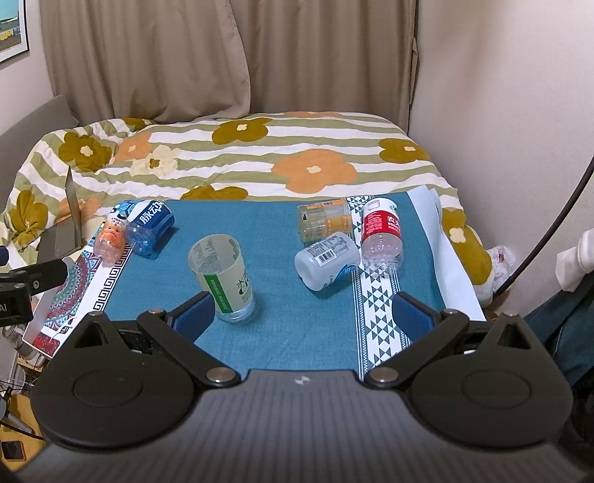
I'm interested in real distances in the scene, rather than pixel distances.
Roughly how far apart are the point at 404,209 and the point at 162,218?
1.465ft

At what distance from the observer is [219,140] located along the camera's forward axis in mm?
1126

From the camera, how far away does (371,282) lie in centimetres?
39.1

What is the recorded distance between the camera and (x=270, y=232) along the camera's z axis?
471 millimetres

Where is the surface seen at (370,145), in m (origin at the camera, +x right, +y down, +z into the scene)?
(0.289, -0.350, 1.077)

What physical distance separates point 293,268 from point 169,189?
0.696m

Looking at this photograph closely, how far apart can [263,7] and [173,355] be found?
4.926ft

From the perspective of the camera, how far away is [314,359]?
30.9cm

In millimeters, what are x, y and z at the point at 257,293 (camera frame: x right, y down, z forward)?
(-61, 88, 382)

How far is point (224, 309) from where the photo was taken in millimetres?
323

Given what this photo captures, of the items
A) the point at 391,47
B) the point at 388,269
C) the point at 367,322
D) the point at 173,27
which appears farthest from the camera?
the point at 391,47

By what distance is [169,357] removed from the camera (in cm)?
6.5

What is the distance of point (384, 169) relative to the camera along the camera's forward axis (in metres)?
0.926

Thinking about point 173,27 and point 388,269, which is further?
point 173,27

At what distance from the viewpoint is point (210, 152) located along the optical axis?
3.508ft

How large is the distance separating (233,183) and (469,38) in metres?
1.044

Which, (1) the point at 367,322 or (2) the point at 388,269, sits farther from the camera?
(2) the point at 388,269

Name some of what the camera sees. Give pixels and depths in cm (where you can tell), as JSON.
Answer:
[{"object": "blue bottle", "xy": [149, 227], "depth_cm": 41.0}, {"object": "teal cloth", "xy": [282, 323], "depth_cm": 34.7}, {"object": "flowered bed", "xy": [260, 149], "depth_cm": 104.9}, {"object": "clear plastic cup", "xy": [224, 277]}, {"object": "orange bottle", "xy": [110, 240], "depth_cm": 39.1}]
